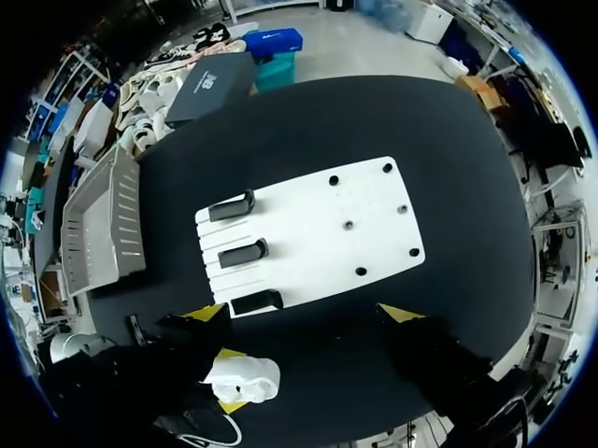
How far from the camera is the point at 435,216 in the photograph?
24.7 cm

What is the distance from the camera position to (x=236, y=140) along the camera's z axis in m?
0.271

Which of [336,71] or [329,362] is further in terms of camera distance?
[336,71]

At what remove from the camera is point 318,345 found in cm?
24.3

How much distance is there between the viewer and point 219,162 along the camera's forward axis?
269 millimetres

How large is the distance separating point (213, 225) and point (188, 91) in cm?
53.3

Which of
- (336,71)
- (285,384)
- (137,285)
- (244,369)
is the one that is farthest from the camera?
(336,71)

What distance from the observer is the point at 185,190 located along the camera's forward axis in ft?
0.883

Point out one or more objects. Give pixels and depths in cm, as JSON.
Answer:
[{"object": "white board", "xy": [322, 229], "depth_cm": 24.7}, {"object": "earbud case", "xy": [245, 381], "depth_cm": 9.5}]

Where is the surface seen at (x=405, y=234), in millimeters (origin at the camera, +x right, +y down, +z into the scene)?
(138, 0, 242)

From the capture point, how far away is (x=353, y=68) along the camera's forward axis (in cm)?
110.1

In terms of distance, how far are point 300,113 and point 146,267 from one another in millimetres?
370

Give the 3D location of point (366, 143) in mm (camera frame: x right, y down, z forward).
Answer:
(94, -136, 260)

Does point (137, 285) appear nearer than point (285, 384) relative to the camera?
No

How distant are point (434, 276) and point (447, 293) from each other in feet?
0.137

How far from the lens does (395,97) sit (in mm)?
266

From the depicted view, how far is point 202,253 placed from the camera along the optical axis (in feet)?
0.849

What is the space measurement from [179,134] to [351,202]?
0.328 m
